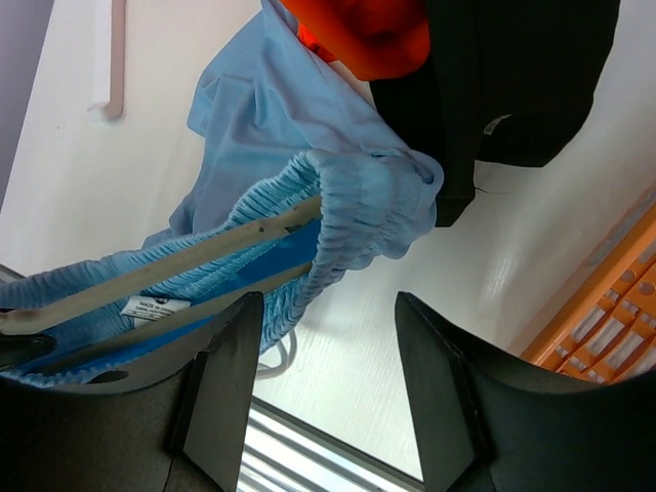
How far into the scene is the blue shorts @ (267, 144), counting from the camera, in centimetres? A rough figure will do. approx. 43cm
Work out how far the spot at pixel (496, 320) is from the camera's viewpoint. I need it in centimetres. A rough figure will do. approx. 35cm
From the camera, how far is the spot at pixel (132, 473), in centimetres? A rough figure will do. approx. 6cm
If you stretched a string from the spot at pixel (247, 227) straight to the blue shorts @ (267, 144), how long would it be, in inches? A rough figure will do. approx. 12in
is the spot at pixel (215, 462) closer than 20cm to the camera yes
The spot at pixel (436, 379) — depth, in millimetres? approx. 95mm
